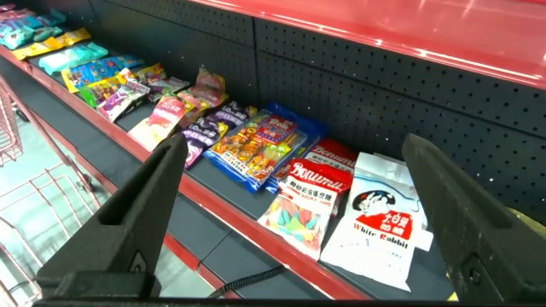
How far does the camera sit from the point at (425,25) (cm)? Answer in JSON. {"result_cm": 15.7}
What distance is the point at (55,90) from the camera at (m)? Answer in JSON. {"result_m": 0.940}
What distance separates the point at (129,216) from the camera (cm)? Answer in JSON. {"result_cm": 8.2}
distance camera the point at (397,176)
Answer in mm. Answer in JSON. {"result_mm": 520}
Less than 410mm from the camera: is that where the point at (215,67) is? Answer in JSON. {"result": false}
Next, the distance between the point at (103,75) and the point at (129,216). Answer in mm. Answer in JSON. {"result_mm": 1022}
